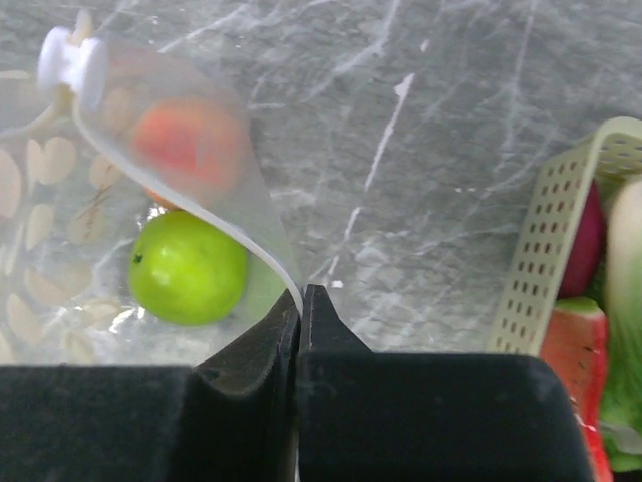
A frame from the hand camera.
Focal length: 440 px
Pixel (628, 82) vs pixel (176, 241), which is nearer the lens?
Pixel (176, 241)
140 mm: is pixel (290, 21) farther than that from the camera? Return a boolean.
True
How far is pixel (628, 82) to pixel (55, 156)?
461 mm
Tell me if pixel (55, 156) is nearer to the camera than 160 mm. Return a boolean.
False
